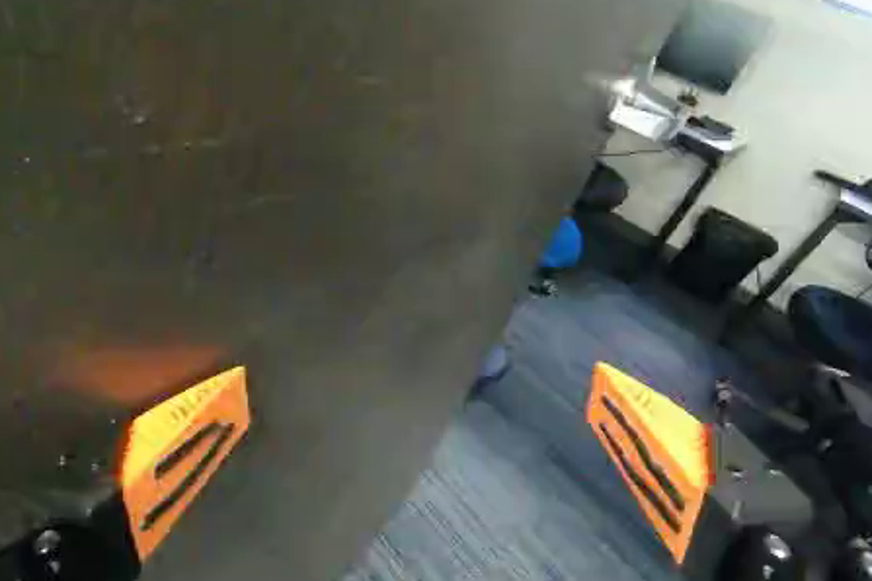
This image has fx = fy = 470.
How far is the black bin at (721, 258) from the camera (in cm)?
230.6
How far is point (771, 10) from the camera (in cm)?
217.6
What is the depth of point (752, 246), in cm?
225.0
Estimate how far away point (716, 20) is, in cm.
218.6
